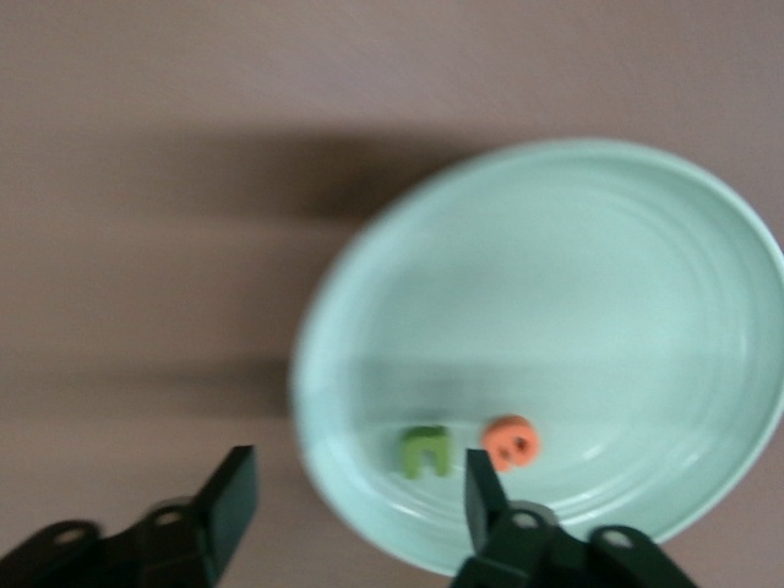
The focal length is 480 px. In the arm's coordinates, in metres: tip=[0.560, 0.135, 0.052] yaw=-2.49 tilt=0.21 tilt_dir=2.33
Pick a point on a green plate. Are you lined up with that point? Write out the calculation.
Green plate: pixel (586, 288)
Going straight down, the gripper lands at: (366, 399)
Error right in the picture ≈ 0.093 m
Error up in the picture ≈ 0.048 m
Picture right, in the arm's axes = (cos(yaw), sin(yaw)) = (cos(-2.49), sin(-2.49)) = (-0.795, -0.606)
Picture up, in the arm's axes = (-sin(yaw), cos(yaw)) = (0.606, -0.795)
Move = error right · picture right + error up · picture up = 0.093 · (-0.795, -0.606) + 0.048 · (0.606, -0.795) = (-0.045, -0.095) m
Goal = tip + move = (0.560, 0.135) + (-0.045, -0.095) = (0.515, 0.040) m
Length of the move = √((-0.045)² + (-0.095)²) = 0.105 m
Lined up (within 0.02 m)? 0.105 ≥ 0.02, so no
